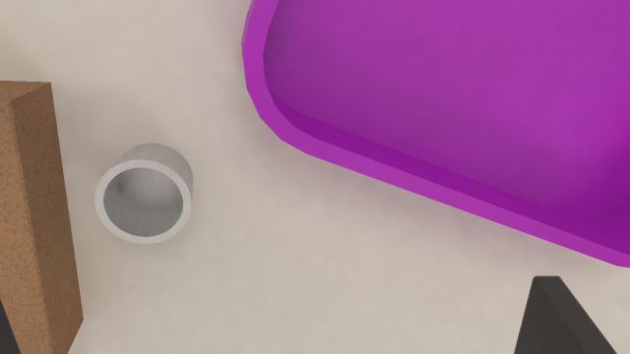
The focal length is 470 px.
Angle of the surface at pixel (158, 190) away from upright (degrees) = 90°
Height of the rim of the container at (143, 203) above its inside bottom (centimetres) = 2.3 cm
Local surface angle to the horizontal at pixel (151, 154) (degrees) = 87°
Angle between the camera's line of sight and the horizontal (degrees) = 67°
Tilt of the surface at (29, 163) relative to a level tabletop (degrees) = 90°
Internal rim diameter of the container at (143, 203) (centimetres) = 2.9 cm
